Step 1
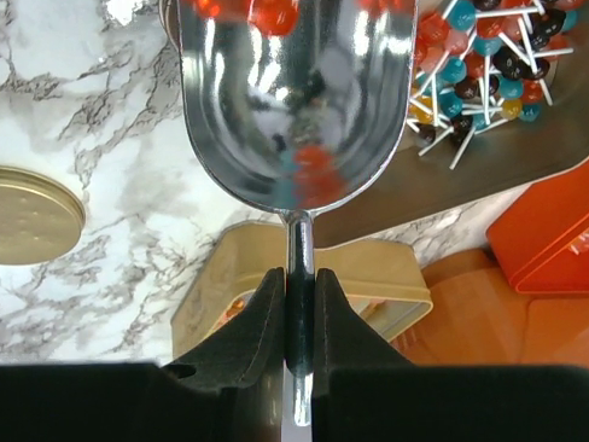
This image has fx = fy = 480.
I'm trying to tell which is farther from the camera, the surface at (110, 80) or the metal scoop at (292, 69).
The surface at (110, 80)
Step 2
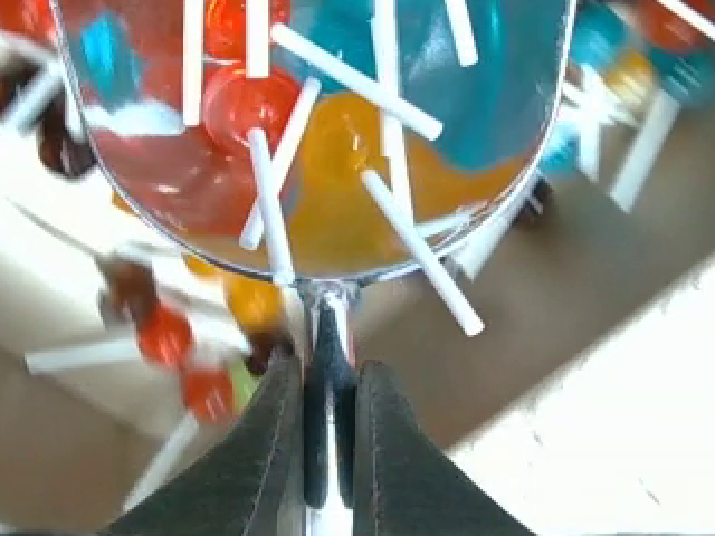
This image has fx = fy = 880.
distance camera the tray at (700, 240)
Roughly 188 mm
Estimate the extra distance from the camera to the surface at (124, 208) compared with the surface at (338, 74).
Roughly 90 mm
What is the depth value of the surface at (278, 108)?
Roughly 120 mm
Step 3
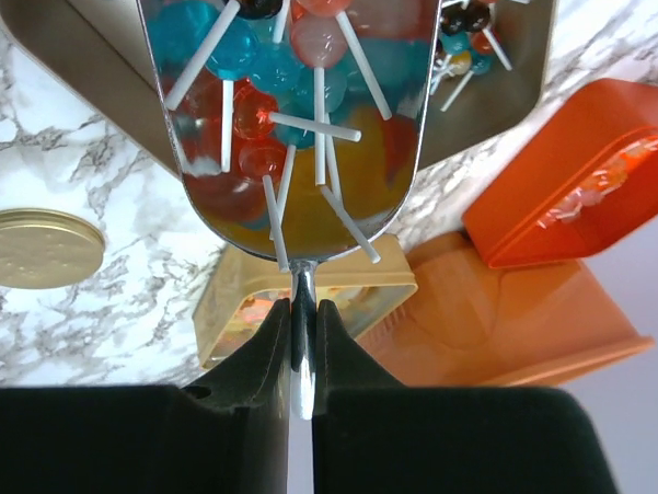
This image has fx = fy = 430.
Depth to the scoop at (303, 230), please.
Roughly 126 mm
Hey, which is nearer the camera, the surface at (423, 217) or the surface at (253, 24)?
The surface at (253, 24)
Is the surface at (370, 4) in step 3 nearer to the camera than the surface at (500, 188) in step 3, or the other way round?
The surface at (370, 4) in step 3
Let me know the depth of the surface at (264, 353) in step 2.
Roughly 226 mm
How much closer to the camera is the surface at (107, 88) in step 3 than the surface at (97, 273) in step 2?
40 mm
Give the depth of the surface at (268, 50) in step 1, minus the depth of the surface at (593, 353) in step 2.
-75 mm
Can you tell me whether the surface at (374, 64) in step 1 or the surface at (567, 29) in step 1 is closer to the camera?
The surface at (374, 64) in step 1
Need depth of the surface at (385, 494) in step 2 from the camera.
Roughly 89 mm
